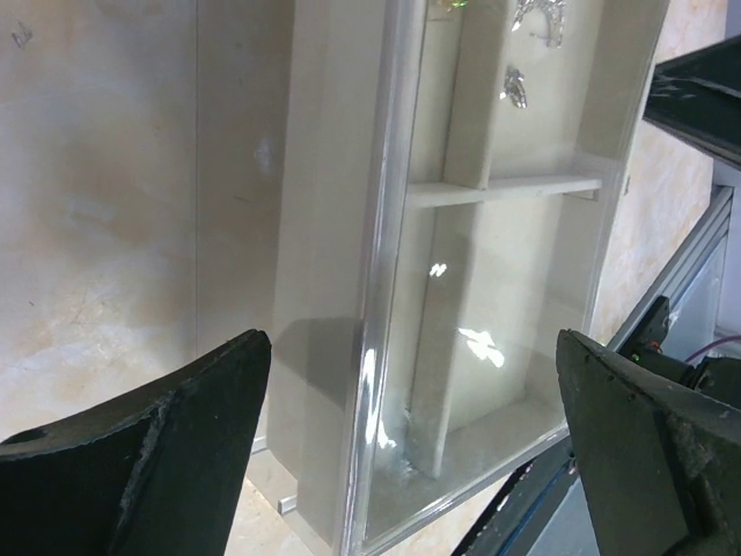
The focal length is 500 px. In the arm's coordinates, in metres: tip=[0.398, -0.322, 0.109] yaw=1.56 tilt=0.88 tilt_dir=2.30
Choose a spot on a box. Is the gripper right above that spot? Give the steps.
Box: at (514, 185)
Spot straight below the gripper: (265, 269)
Offset right in the image ≈ 0.065 m
Offset up in the image ≈ 0.040 m
Image right, in the arm's axes = (cos(yaw), sin(yaw)) = (cos(1.56), sin(1.56)) = (0.011, 1.000)
Image up, in the arm's axes = (-sin(yaw), cos(yaw)) = (-1.000, 0.011)
Move = offset right × image right + offset up × image up = 0.065 × (0.011, 1.000) + 0.040 × (-1.000, 0.011) = (-0.039, 0.065) m
New position = tip + move = (0.398, -0.322) + (-0.039, 0.065) = (0.359, -0.257) m
Distance to move = √((-0.039)² + 0.065²) = 0.076 m
Lined up (within 0.02 m)? 0.076 ≥ 0.02, so no
